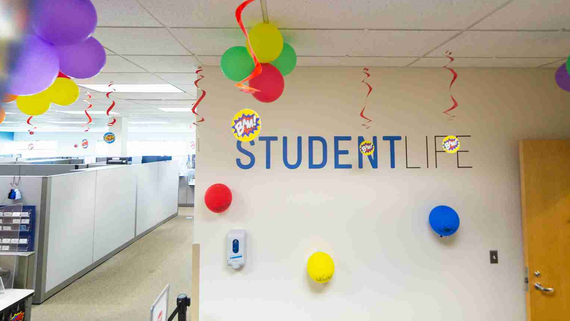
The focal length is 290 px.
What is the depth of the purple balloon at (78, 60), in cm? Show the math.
Opposite edges: (58, 57), (106, 57)
Actual size ~ 19.9 cm
Size in pixels = 106 - 58 = 48 px
Distance from the camera = focal length * actual size / size in pixels = 290 * 19.9 / 48 = 120.2 cm
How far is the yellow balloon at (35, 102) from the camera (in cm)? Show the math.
Opposite edges: (17, 108), (50, 101)
Actual size ~ 16.1 cm
Size in pixels = sqrt((50 - 17)**2 + (108 - 101)**2) = 34 px
Distance from the camera = focal length * actual size / size in pixels = 290 * 16.1 / 34 = 137.3 cm
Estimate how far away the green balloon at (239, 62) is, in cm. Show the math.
Opposite edges: (227, 48), (246, 78)
Actual size ~ 16.9 cm
Size in pixels = sqrt((246 - 227)**2 + (78 - 48)**2) = 36 px
Distance from the camera = focal length * actual size / size in pixels = 290 * 16.9 / 36 = 136.1 cm
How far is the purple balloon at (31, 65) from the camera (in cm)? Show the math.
Opposite edges: (36, 36), (14, 95)
Actual size ~ 19.2 cm
Size in pixels = sqrt((36 - 14)**2 + (95 - 36)**2) = 63 px
Distance from the camera = focal length * actual size / size in pixels = 290 * 19.2 / 63 = 88.4 cm
